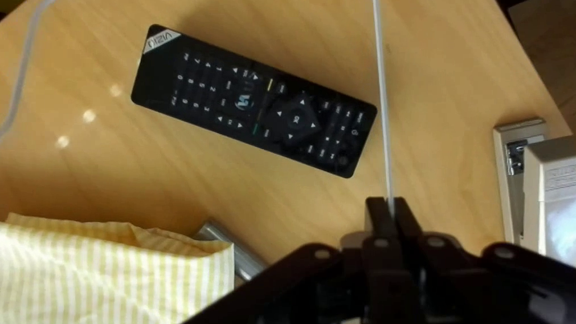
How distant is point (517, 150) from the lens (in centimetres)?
29.9

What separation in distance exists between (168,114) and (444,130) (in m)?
0.201

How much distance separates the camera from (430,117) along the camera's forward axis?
310mm

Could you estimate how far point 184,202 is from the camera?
333 mm

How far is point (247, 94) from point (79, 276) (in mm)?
184

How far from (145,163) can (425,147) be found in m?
0.215

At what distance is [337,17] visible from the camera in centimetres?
30.3

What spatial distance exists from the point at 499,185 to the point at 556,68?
37.23 inches

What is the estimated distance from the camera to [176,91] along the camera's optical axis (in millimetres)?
293

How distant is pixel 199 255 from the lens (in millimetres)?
299

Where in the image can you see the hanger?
(383,81)

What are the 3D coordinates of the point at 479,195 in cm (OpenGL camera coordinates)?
(14.9, -2.6, -31.7)

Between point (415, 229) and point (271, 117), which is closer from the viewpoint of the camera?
point (415, 229)

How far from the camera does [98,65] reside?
0.321 metres

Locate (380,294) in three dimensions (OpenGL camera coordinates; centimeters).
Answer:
(2.1, -3.0, -9.4)

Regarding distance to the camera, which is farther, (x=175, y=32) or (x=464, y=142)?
(x=464, y=142)

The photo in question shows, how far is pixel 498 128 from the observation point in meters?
0.303
